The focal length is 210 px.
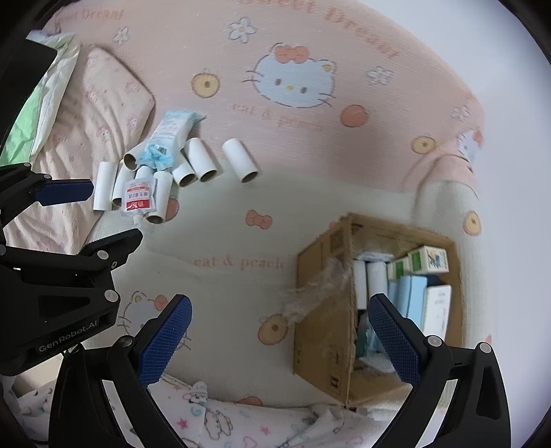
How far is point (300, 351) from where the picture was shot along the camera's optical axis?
0.305 meters

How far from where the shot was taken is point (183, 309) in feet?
0.313

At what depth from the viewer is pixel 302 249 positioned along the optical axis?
41.4cm

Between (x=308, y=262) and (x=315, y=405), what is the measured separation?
0.278 meters

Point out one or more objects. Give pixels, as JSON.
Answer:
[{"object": "blanket", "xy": [311, 192]}]

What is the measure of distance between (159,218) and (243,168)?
0.189m

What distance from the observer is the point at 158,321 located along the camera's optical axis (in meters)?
0.077

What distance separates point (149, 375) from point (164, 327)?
0.078 ft

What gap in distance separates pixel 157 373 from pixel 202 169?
0.378 m

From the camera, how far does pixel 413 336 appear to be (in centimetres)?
6.4

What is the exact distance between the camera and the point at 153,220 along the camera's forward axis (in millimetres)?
338

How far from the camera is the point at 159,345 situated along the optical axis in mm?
67

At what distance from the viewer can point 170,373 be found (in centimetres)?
24.6

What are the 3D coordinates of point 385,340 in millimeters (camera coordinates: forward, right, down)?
(80, 52, 55)

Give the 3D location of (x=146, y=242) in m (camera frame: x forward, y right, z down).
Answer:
(0.319, -0.221, 0.029)

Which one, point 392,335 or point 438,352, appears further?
point 392,335

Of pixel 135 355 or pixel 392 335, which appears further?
pixel 392 335
